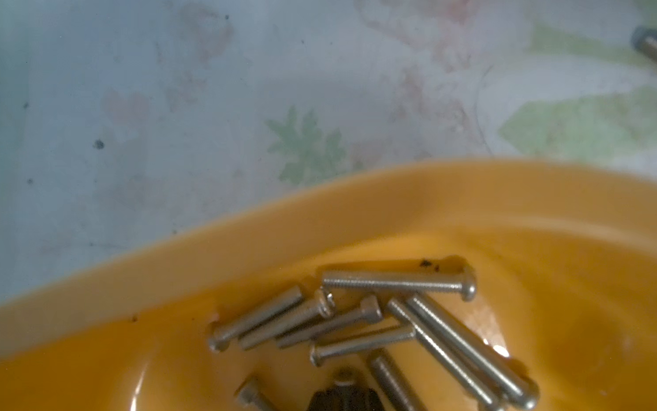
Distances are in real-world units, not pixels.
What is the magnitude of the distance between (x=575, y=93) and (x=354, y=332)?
85 mm

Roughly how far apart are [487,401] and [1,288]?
0.16 m

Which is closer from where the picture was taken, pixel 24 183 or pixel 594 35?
pixel 594 35

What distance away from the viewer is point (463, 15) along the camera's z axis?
80mm

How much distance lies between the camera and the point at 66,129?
0.331ft

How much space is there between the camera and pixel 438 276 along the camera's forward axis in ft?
0.26

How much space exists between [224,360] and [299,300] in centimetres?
3.1

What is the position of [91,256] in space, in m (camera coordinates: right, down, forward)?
(-0.079, 0.016, 0.102)

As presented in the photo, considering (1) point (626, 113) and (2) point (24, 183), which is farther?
(2) point (24, 183)

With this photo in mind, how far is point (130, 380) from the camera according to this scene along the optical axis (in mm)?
96

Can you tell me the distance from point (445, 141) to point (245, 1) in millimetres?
68

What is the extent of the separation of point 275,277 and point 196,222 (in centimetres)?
3.1

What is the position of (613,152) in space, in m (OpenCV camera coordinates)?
(0.076, -0.013, 0.076)

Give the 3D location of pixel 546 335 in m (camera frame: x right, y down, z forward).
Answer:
(0.059, 0.033, 0.075)

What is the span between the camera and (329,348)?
8.4cm

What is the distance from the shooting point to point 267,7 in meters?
0.09

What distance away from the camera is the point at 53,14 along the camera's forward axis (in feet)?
0.33

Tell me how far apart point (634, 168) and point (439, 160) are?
50 millimetres

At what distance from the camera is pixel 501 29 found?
7.9 centimetres

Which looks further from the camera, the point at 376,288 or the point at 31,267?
the point at 31,267

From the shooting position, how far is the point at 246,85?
0.09 meters
